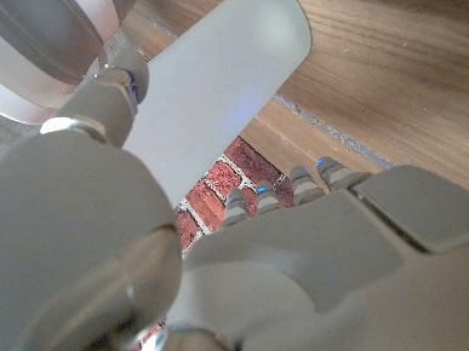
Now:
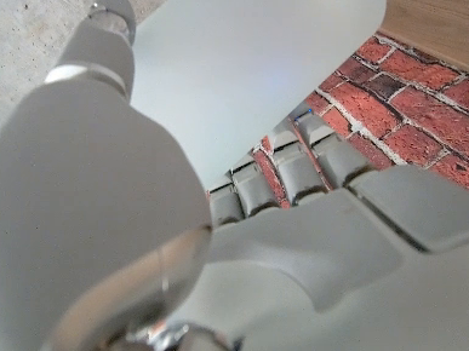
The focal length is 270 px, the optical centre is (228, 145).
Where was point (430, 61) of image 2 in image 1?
hidden
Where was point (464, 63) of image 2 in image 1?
hidden
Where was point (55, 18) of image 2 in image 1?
out of view
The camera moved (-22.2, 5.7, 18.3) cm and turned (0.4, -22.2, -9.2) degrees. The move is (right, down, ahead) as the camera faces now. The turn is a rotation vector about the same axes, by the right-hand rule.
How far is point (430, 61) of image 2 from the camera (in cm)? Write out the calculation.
Same point in image 1: hidden, so can't triangulate
Depth by eye ≈ 58.2 cm
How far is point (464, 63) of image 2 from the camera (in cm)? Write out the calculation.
Same point in image 1: hidden, so can't triangulate
Depth by eye ≈ 51.1 cm
